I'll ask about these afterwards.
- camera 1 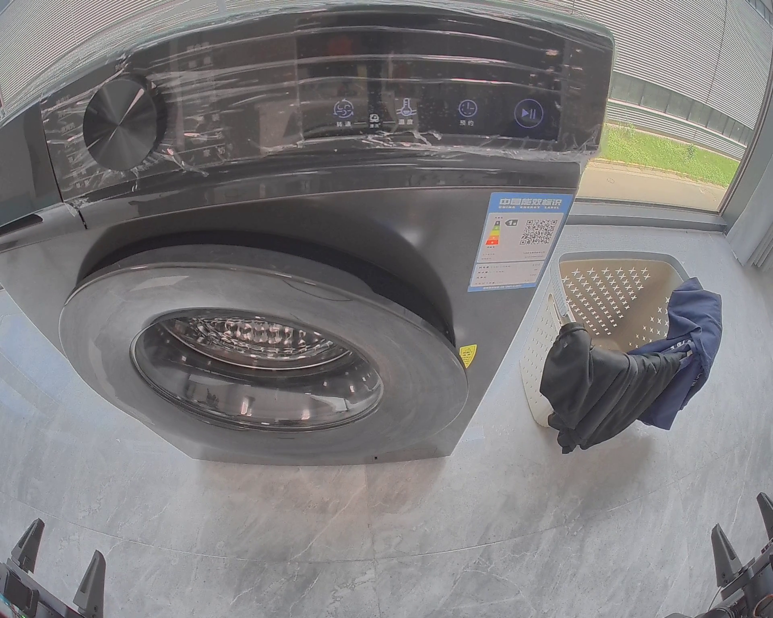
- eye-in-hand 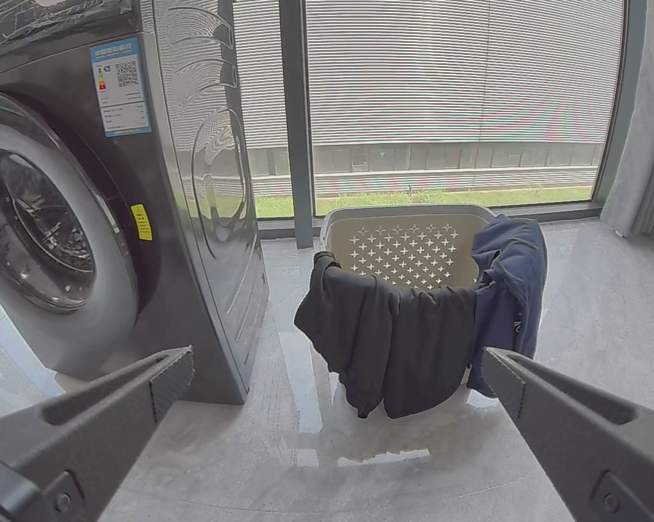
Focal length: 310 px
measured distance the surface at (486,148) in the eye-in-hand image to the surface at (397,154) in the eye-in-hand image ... 39 cm.
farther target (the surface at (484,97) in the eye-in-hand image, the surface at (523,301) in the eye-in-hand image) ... The surface at (484,97) in the eye-in-hand image.
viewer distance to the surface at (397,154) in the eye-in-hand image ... 115 cm.
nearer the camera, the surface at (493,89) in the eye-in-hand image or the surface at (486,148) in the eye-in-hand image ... The surface at (493,89) in the eye-in-hand image.
